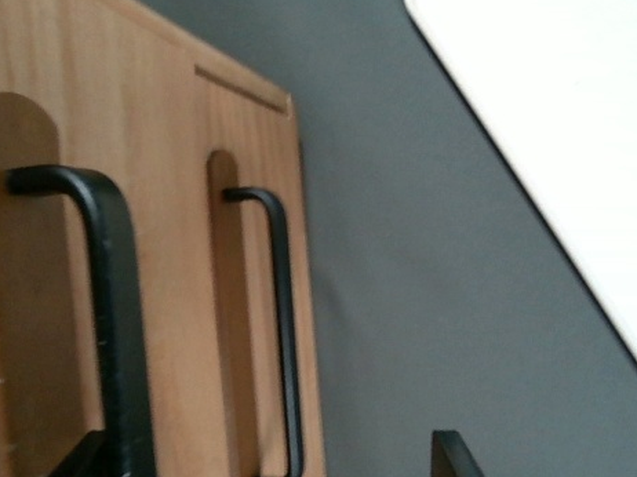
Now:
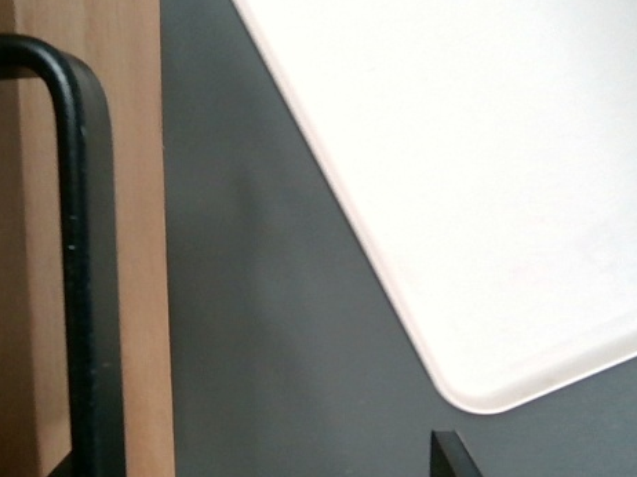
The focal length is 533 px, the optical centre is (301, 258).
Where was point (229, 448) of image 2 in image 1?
out of view
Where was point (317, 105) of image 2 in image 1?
[519, 121]
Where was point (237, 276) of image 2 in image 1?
[435, 306]
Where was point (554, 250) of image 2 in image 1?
out of view
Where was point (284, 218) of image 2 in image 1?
[486, 243]
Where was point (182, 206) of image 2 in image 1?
[371, 236]
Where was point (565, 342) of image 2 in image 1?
out of view
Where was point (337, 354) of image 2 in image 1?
[553, 387]
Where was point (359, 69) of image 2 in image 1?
[566, 79]
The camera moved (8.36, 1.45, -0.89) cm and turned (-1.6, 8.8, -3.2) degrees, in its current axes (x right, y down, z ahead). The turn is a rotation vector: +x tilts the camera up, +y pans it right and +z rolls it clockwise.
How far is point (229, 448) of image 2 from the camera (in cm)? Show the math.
Match in image 1: out of view, so can't triangulate
Depth ≈ 41.8 cm
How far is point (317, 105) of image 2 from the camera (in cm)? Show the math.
Match in image 1: (519, 121)
Lens distortion: small
With the camera's turn undone = (519, 121) rotated by (1.6, -8.8, 3.2) degrees = (437, 122)
Parallax in x = 437 - 317 = 120 px
Pixels from centre = 437 - 301 = 136 px
Depth = (focal length * move right - pixels from centre * move ahead) / parallax = (533 * 8.36 - 136 * (-0.89)) / 120 = (4455.88 - (-121.04)) / 120 = 4576.92 / 120 = 38.1 cm
